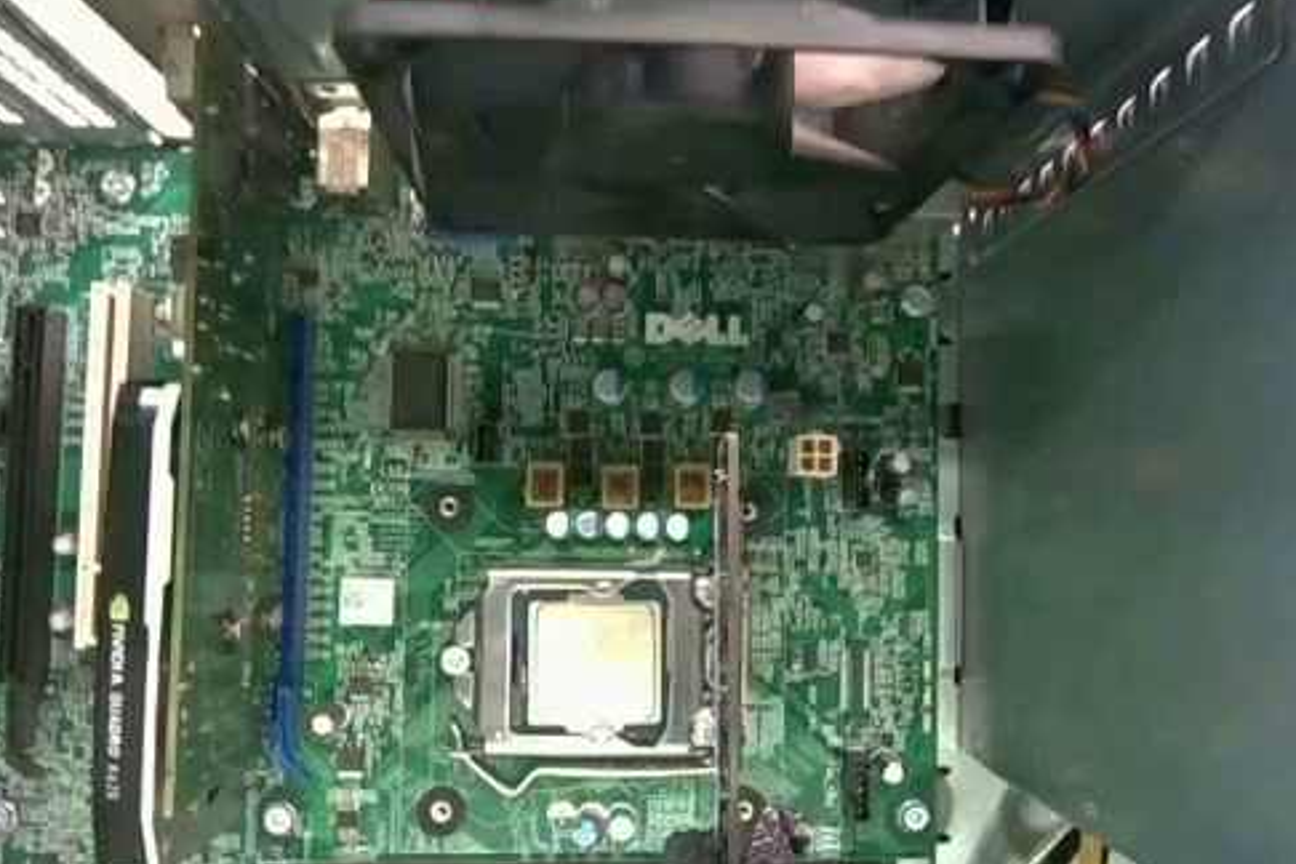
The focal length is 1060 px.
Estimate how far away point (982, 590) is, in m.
0.267
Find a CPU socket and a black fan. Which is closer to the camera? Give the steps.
CPU socket: pixel (593, 654), depth ≈ 26.0 cm
Black fan: pixel (724, 89), depth ≈ 15.9 cm
Compare the depths: 15.9 < 26.0
Closer: black fan
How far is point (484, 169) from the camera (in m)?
0.188
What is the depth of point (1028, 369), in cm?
24.0
